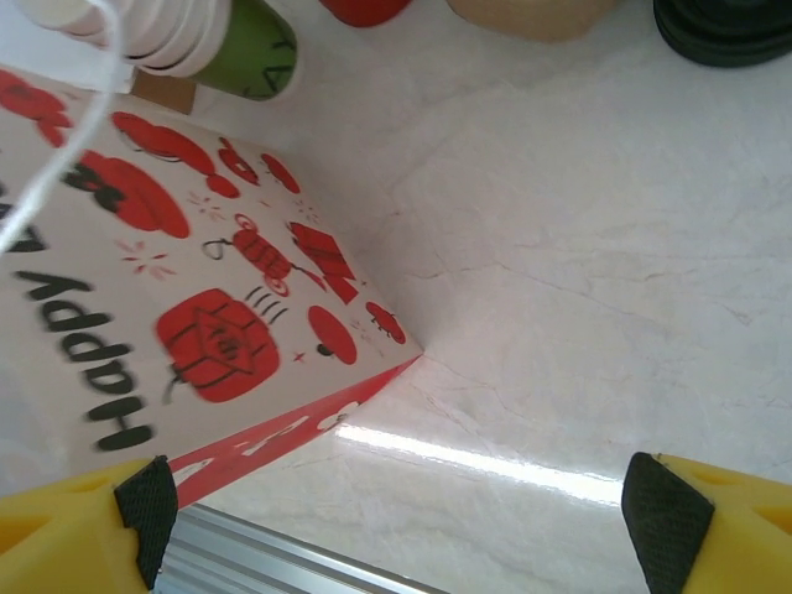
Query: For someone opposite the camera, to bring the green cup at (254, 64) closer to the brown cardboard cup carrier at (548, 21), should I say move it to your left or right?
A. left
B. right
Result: A.
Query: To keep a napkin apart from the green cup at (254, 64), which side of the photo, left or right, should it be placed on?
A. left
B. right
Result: B.
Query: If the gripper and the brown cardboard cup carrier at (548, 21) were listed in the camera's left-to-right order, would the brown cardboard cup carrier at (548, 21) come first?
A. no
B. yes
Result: A.
